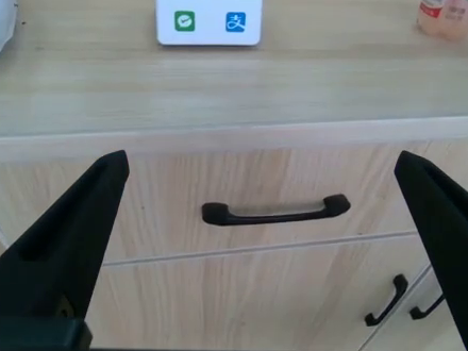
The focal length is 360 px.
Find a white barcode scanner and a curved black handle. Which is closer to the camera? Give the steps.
White barcode scanner: at (210, 7), depth ≈ 29.7 cm
Curved black handle: at (216, 216), depth ≈ 27.0 cm
Compare the depths: 27.0 < 29.7
Closer to the camera: curved black handle
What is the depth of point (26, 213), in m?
0.251
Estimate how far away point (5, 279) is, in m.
0.074
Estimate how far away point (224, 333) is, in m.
0.454
